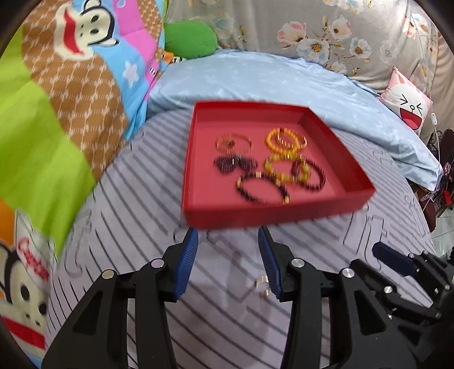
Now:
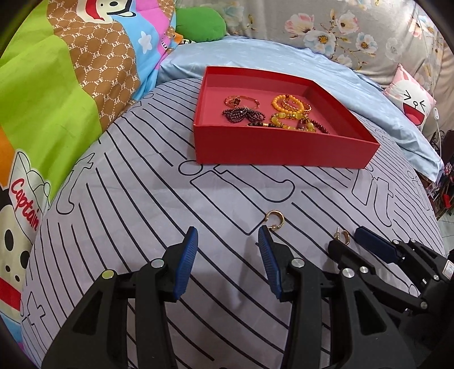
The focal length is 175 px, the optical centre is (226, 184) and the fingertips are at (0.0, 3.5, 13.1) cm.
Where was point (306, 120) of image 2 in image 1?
[300, 161]
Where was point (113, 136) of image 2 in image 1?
[107, 194]
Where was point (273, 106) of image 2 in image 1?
[267, 145]
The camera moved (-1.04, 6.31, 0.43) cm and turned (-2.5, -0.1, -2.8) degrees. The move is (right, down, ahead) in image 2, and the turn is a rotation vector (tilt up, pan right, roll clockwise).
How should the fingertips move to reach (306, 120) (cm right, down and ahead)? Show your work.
Match in image 1: (300, 161)
Lens distortion: too large to triangulate
Depth by eye ~ 25.5 cm
Right of the camera ~ 13.1 cm
Down from the camera ~ -10.7 cm
From the fingertips = (right, down, depth) - fingertips = (13.1, -10.7, 25.5) - (0.0, 3.5, 13.1) = (13.1, -14.2, 12.4) cm
Is that point where the fingertips would close? no
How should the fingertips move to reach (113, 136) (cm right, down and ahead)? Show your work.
Match in image 1: (107, 194)
Lens distortion: too large to triangulate
Depth by eye ~ 20.6 cm
Right of the camera ~ -16.2 cm
Down from the camera ~ -6.8 cm
From the fingertips = (right, down, depth) - fingertips = (-16.2, -6.8, 20.6) - (0.0, 3.5, 13.1) = (-16.2, -10.3, 7.5) cm
Is that point where the fingertips would close? no
